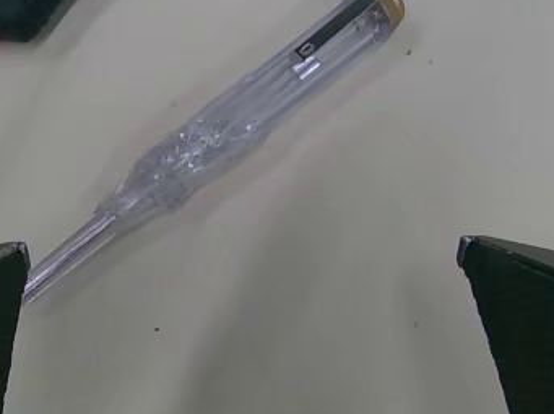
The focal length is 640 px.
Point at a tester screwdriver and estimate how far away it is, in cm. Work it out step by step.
Position in the image: (229, 125)
Endpoints: (189, 118), (227, 166)
Apparent size = √((227 - 189)² + (166 - 118)²) = 61 px
Physical size ≈ 1.4 cm
Depth = focal length × physical size / apparent size = 640 × 1.4 / 61 = 14.7 cm
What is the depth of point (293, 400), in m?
0.133
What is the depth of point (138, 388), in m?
0.138
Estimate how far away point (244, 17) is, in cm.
15.8
